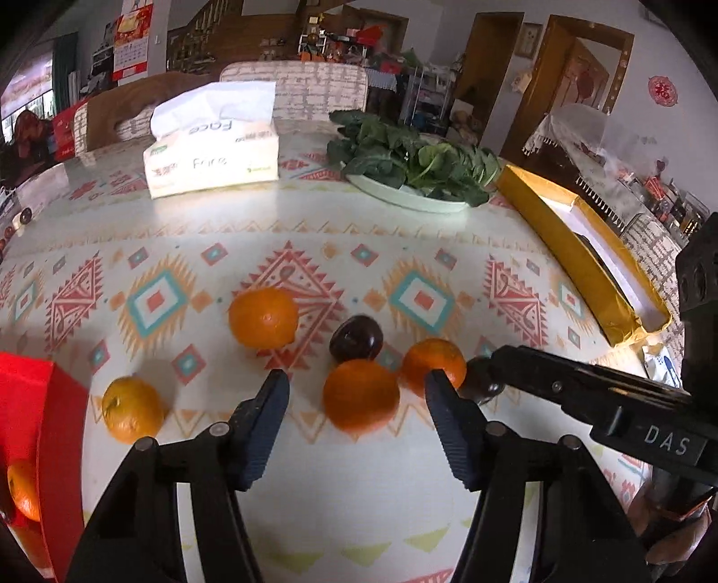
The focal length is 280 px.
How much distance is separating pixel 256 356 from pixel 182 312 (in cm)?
5.9

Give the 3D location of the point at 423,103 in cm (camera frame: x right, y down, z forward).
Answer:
(86.6, -262.6, 287.8)

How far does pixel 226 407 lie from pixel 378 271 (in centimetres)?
13.5

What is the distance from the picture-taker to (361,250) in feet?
0.682

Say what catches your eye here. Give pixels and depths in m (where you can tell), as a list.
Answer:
- tissue box (213, 148): 0.200 m
- orange (24, 491)
- long yellow box (578, 251): 0.235 m
- red box (43, 448)
- dark plum (355, 338): 0.129 m

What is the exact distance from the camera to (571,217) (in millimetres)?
396

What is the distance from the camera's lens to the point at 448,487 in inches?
4.35

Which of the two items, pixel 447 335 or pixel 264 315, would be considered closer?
pixel 264 315

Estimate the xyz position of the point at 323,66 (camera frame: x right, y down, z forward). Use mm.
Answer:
(-91, -625, 526)

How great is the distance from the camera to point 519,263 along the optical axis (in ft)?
0.804

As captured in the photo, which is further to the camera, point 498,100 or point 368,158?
point 498,100

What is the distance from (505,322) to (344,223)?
0.502 feet

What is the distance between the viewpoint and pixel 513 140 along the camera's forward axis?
1975 mm

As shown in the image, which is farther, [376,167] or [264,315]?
[376,167]

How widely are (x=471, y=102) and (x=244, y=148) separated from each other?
3.578 meters

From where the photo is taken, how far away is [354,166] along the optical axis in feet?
0.799

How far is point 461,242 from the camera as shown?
0.243 metres

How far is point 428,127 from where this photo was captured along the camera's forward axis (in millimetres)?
2968
